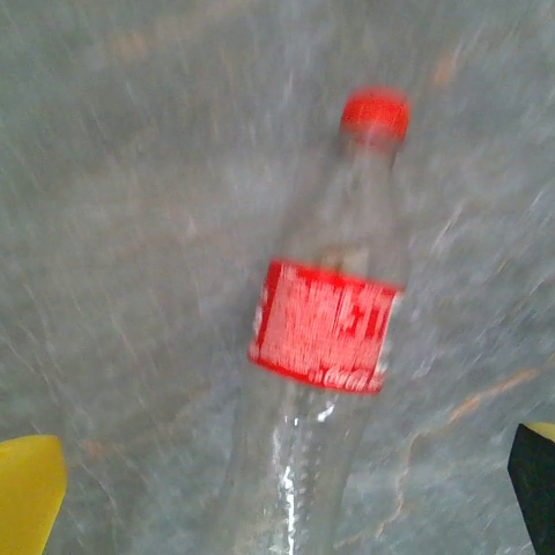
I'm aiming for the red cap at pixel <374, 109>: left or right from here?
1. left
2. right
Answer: 2
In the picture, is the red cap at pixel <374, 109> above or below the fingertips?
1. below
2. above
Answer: 2
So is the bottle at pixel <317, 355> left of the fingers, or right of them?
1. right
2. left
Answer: 1
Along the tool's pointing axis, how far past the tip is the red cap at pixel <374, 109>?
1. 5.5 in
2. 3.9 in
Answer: 1
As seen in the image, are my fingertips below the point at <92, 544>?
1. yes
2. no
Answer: 2
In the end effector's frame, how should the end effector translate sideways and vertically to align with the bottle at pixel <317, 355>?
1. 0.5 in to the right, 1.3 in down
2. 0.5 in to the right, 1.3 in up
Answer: 1
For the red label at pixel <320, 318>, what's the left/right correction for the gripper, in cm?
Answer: 1.3 cm to the right
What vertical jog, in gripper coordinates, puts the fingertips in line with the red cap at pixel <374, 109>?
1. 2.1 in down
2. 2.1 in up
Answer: 2
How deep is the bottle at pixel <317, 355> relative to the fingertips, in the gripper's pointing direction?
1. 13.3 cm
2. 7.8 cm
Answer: 2
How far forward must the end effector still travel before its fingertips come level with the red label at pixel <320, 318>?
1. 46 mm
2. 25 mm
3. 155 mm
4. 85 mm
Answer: 4
